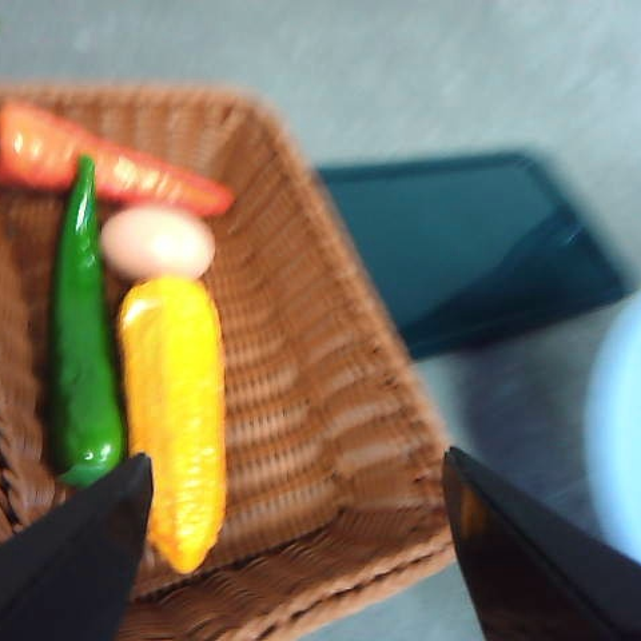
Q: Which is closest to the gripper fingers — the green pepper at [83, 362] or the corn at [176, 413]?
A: corn
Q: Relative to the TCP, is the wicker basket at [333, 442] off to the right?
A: Yes
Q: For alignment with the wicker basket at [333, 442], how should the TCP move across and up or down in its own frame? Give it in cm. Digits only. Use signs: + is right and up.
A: 1.7, -10.9
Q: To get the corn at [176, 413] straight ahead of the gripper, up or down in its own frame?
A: down
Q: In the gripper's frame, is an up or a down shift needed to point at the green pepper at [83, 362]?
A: down
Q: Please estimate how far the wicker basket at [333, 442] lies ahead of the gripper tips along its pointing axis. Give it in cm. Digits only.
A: 18.5
